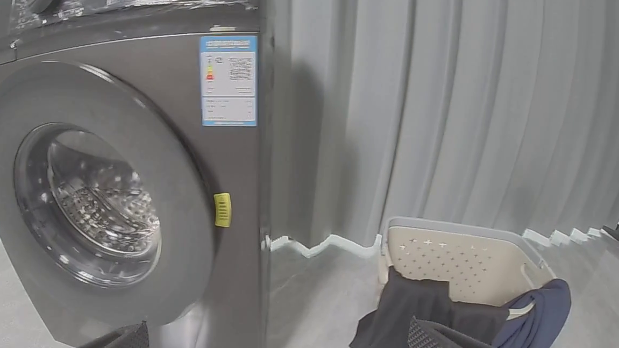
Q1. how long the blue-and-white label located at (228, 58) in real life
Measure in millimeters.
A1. My estimate is 111 millimeters.

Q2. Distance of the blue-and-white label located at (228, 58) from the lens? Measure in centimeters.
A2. I'd estimate 31.5 centimeters.

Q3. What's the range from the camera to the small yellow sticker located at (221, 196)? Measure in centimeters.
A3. Maybe 39.0 centimeters.

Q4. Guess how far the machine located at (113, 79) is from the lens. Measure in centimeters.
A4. Roughly 29.3 centimeters.

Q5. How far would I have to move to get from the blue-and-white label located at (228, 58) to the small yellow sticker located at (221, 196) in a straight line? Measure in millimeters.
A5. Roughly 184 millimeters in a straight line.

